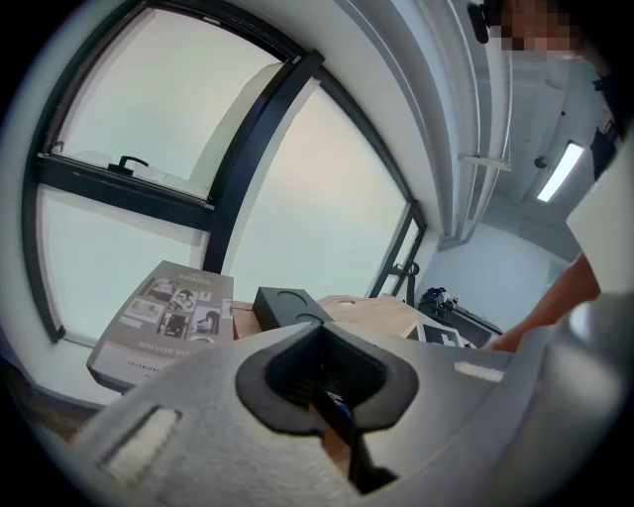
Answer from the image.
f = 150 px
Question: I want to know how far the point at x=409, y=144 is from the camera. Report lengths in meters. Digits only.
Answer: 0.768

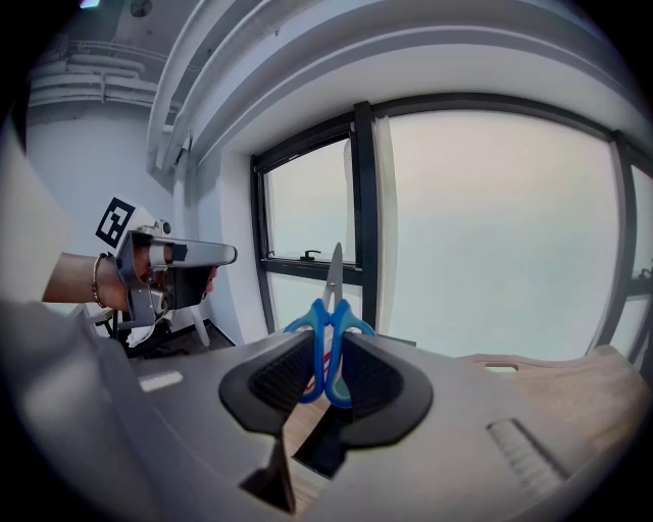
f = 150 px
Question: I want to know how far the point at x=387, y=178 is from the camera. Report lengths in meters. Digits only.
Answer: 0.675

